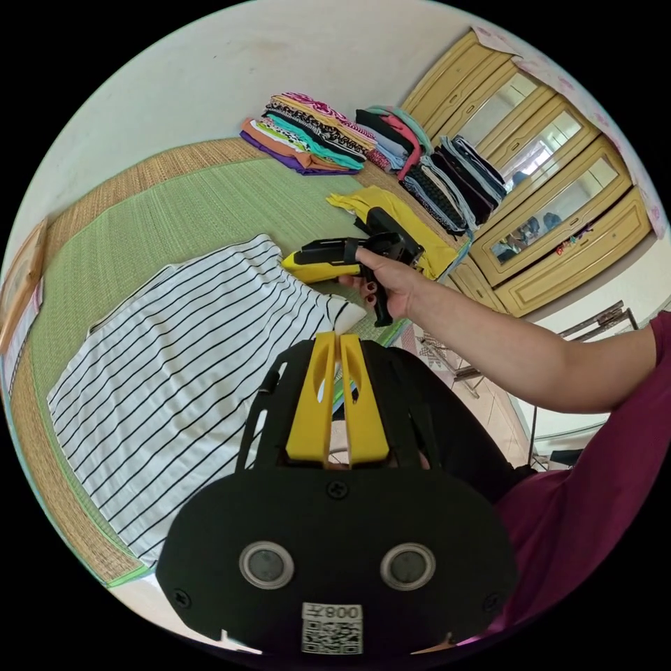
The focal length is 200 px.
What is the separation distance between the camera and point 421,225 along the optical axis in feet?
2.888

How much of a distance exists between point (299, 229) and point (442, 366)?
6.359 ft

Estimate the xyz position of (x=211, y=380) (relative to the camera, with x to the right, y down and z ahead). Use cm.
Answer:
(-25.1, 7.8, 33.9)

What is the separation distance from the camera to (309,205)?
691 millimetres

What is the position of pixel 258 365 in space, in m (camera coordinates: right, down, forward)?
(-0.162, 0.049, 0.384)

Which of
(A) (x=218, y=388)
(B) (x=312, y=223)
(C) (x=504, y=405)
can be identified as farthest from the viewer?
(C) (x=504, y=405)

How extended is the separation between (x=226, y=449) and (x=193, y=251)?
1.719 feet

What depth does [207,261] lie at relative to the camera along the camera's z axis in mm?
428

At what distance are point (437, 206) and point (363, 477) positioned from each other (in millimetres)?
1675

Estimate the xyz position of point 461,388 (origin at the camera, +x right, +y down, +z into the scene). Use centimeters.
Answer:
(148.4, 55.8, 202.1)

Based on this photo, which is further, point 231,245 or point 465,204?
point 465,204

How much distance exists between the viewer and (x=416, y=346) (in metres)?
1.822

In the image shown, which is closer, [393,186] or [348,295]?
[348,295]

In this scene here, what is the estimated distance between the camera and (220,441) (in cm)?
30.1

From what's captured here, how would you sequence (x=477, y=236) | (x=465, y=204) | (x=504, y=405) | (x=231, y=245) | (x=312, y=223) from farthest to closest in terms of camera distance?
1. (x=504, y=405)
2. (x=477, y=236)
3. (x=465, y=204)
4. (x=312, y=223)
5. (x=231, y=245)

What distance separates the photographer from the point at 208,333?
14.60 inches

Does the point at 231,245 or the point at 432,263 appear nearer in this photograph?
the point at 231,245

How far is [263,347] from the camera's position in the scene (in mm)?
403

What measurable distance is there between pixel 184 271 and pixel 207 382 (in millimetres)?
299

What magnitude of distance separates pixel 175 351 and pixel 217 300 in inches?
6.06

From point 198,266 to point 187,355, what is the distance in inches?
9.50

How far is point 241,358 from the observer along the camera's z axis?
0.378 meters

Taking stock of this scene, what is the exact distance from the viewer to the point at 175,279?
14.90 inches
